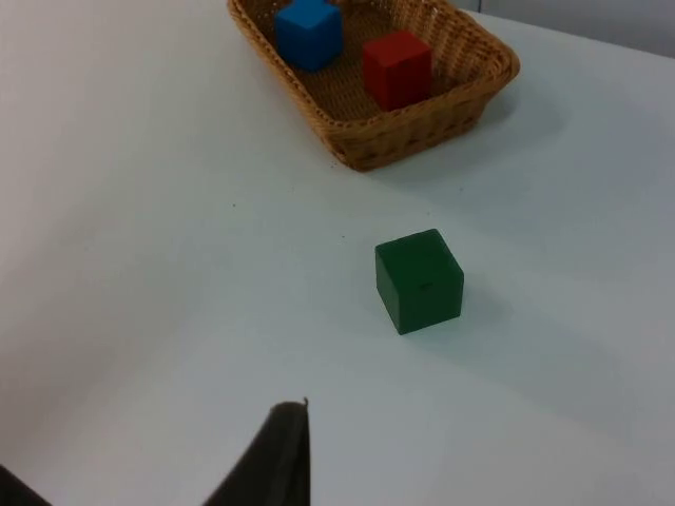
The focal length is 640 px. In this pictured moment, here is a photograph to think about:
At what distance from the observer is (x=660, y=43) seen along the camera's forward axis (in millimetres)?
693

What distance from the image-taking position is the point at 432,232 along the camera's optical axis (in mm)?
465

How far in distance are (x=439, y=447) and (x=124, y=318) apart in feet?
0.840

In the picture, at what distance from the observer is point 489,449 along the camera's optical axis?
40.8 cm

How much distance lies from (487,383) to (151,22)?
622mm

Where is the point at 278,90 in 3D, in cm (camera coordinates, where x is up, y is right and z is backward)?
(19.3, -6.1, -68.5)

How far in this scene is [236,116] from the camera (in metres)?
0.660

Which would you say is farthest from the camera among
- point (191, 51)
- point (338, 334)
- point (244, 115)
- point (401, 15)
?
point (191, 51)

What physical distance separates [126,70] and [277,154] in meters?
0.246

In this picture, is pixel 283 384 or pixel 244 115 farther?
pixel 244 115

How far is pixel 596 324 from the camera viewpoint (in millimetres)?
462

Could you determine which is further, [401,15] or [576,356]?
[401,15]

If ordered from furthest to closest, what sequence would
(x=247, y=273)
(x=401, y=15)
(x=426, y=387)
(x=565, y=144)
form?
(x=401, y=15) → (x=565, y=144) → (x=247, y=273) → (x=426, y=387)

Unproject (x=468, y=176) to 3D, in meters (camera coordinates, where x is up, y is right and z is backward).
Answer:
(0.085, 0.118, -0.575)

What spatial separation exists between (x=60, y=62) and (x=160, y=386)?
481mm

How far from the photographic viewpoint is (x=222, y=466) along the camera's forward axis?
0.414 meters

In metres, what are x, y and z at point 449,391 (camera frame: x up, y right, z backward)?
(-0.082, 0.077, -0.436)

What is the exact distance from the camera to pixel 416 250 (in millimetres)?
454

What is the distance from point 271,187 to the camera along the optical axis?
1.918 feet

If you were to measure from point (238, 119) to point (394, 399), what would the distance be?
0.355 metres

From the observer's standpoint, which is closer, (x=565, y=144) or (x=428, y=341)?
(x=428, y=341)

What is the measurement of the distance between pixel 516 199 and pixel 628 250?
0.320ft

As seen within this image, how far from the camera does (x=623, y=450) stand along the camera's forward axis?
1.316 ft
